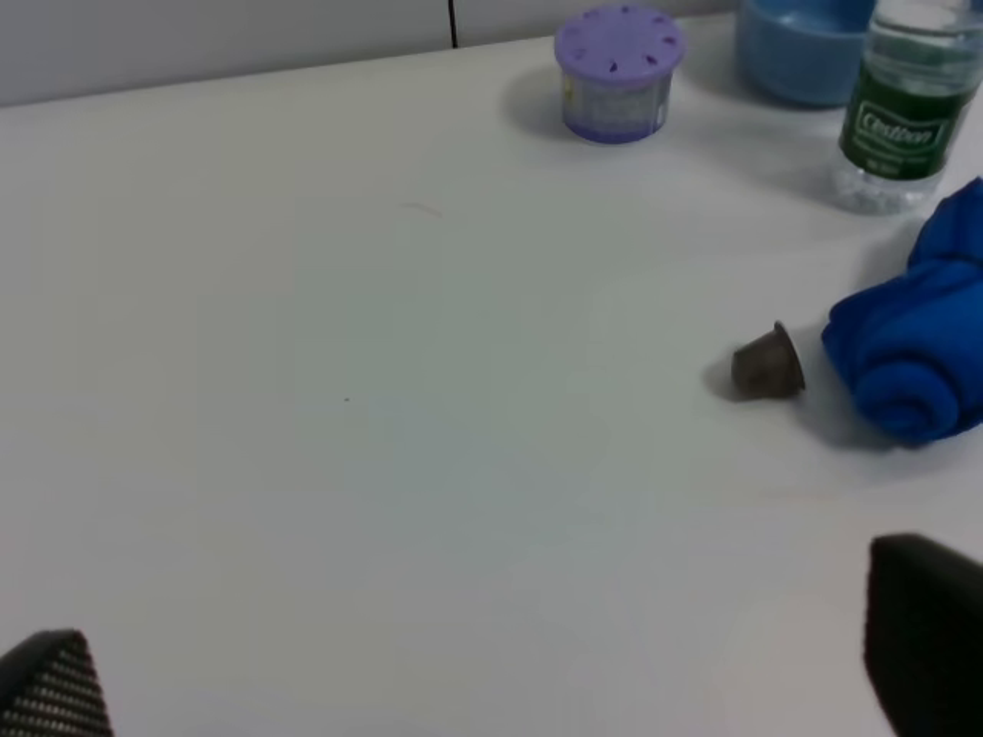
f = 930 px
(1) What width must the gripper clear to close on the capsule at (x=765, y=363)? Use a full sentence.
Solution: The true width of the capsule at (x=765, y=363) is 3.2 cm.
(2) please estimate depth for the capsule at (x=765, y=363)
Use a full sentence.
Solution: Seen from the camera, the capsule at (x=765, y=363) lies at a depth of 43.9 cm.
